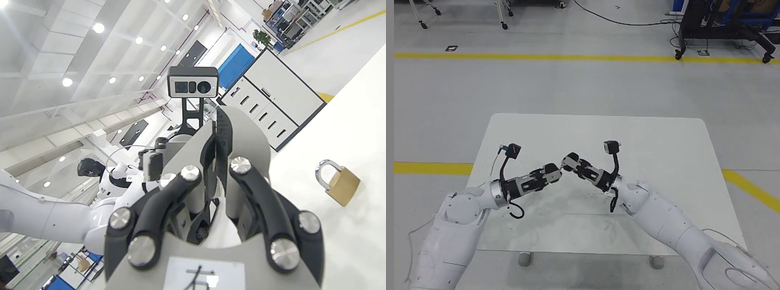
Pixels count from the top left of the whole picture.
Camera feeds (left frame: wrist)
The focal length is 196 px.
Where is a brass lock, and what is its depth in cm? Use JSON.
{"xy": [339, 183], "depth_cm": 25.9}
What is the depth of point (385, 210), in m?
0.208
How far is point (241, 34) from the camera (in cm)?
611.6
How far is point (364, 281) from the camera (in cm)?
17.7
